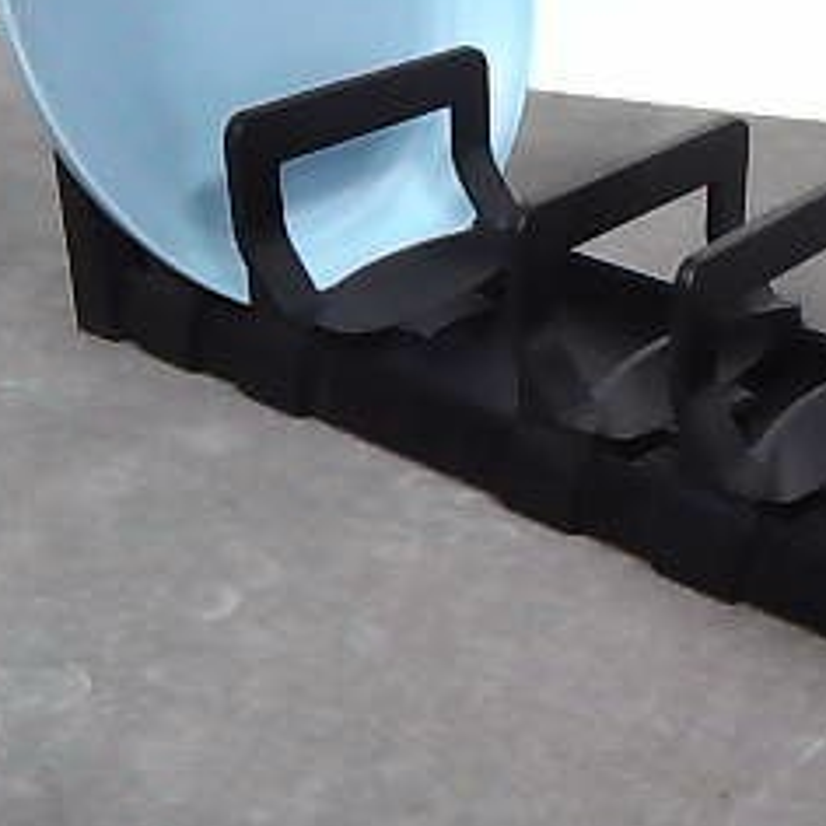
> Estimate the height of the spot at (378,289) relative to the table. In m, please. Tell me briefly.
The spot at (378,289) is 0.020 m above the table.
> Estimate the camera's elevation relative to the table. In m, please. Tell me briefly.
The lens's height over the table is 0.213 m.
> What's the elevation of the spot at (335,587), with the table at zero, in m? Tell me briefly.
Relative to the table, the height of the spot at (335,587) is 0.000 m.
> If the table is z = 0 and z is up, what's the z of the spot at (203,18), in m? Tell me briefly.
The spot at (203,18) is 0.089 m above the table.
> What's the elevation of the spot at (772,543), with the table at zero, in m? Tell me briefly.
Measured up from the table, the spot at (772,543) is at 0.018 m.
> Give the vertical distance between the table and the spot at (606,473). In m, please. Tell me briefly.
Relative to the table, the height of the spot at (606,473) is 0.020 m.
